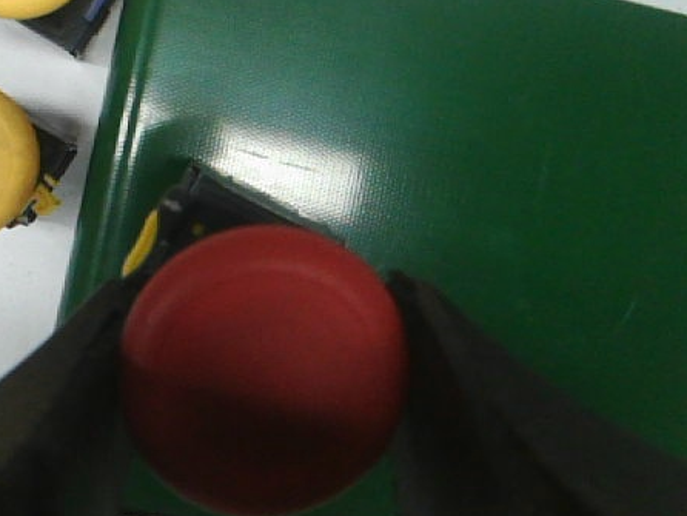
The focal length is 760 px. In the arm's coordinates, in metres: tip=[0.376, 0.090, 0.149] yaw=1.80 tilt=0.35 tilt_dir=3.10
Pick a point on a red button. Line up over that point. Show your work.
Red button: pixel (264, 341)
Going straight down, the gripper lands at: (260, 375)
Gap right in the picture ≈ -0.002 m
Gap up in the picture ≈ 0.011 m
Picture right, in the arm's axes = (cos(yaw), sin(yaw)) = (cos(1.80), sin(1.80)) = (-0.227, 0.974)
Picture up, in the arm's axes = (-sin(yaw), cos(yaw)) = (-0.974, -0.227)
Move = gap right × picture right + gap up × picture up = -0.002 × (-0.227, 0.974) + 0.011 × (-0.974, -0.227) = (-0.010, -0.004) m
New position = tip + move = (0.376, 0.090) + (-0.010, -0.004) = (0.366, 0.086) m
Distance to move = √((-0.010)² + (-0.004)²) = 0.011 m
Already lined up (within 0.02 m)? 0.011 < 0.02, so yes
